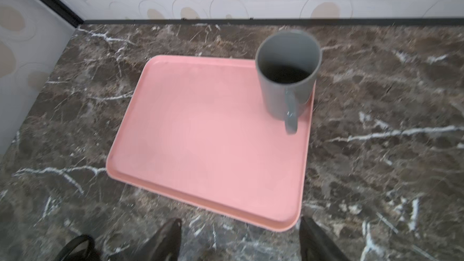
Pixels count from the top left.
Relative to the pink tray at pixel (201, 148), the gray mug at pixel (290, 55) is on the right in the image.
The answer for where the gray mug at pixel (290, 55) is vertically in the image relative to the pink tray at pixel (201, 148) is up.
